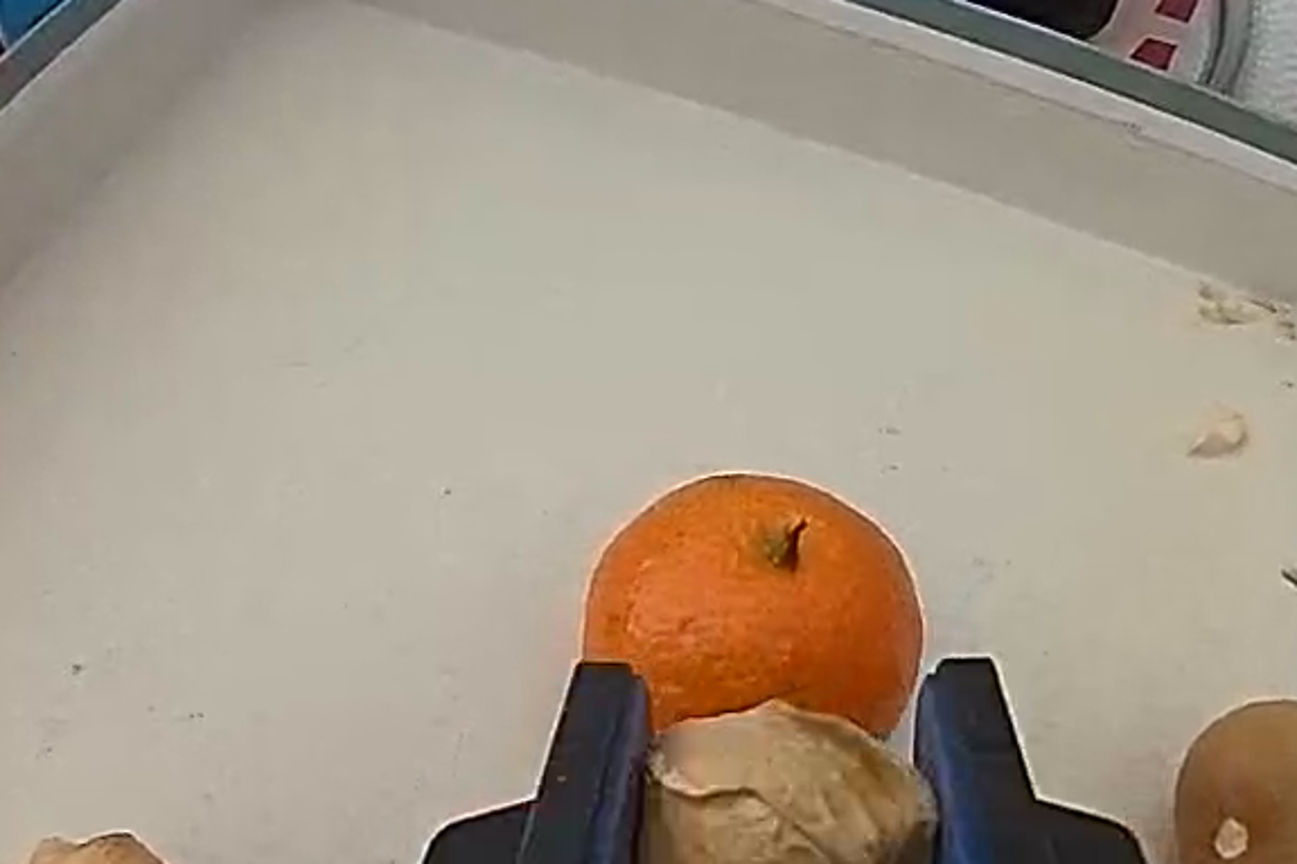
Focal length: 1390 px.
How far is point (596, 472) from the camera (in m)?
0.188
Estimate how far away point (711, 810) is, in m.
0.100
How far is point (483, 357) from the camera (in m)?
0.198
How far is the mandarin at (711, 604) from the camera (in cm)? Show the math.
Real size ≈ 3.7 cm
Endpoints: (583, 603), (921, 606)
Apparent size = √((921 - 583)² + (606 - 603)²) = 338 px
Distance from the camera = focal length · real size / apparent size = 1390 · 3.7 / 338 = 15.2 cm
